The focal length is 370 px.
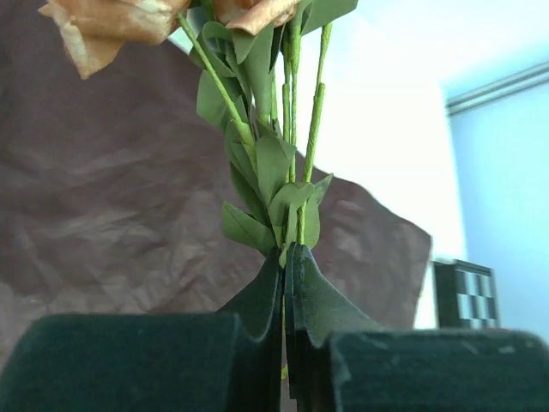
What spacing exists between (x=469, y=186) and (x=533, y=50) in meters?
0.270

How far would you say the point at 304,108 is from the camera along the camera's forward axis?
418 mm

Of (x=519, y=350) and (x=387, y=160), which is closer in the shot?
(x=519, y=350)

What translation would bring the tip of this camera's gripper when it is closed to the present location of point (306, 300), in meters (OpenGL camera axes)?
(0.001, -0.003, 0.060)

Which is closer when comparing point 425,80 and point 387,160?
point 387,160

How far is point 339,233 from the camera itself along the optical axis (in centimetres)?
40.3

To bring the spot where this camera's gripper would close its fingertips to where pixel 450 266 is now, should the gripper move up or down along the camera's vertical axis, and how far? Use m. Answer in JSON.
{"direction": "down", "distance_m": 0.073}

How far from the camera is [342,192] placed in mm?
419

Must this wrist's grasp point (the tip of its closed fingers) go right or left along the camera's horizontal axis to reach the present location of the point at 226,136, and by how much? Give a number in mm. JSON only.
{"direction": "left", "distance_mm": 24}

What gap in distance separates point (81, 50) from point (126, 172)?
6.92 inches

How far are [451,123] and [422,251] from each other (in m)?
0.439

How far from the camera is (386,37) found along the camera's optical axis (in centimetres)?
61.2

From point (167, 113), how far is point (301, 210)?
199mm

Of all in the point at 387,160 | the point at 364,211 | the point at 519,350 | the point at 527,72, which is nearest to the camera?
the point at 519,350

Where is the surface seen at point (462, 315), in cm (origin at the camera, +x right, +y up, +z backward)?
(27.4, -15.9, -52.5)

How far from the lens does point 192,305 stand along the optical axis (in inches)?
11.03

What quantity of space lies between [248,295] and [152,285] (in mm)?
189

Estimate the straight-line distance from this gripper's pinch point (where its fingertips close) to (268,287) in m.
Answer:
0.051

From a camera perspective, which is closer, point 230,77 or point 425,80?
point 230,77

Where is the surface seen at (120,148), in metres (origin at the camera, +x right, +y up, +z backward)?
(-0.109, 0.041, -0.267)

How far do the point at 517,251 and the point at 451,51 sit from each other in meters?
0.386

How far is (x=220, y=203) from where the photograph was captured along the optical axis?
314mm

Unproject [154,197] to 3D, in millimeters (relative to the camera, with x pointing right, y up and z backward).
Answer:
(-88, 6, -277)

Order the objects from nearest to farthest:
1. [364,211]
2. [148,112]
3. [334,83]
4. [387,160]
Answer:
1. [148,112]
2. [364,211]
3. [334,83]
4. [387,160]

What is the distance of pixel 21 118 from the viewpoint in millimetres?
229

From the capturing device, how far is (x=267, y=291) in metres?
0.097

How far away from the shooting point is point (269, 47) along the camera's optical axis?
126 millimetres
